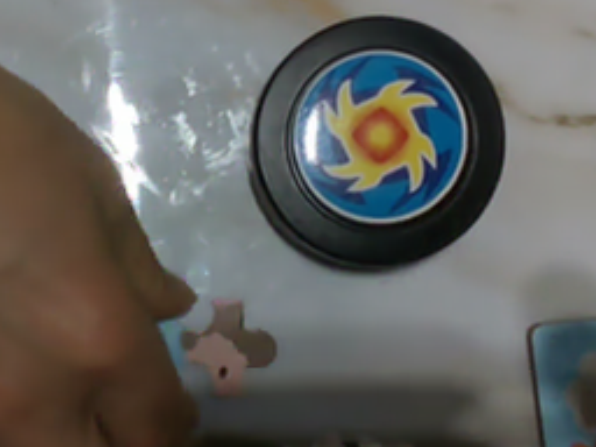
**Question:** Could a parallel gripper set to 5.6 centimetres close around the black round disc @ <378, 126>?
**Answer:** Nope.

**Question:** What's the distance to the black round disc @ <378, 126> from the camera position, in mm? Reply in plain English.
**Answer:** The black round disc @ <378, 126> lies at roughly 305 millimetres from the camera.

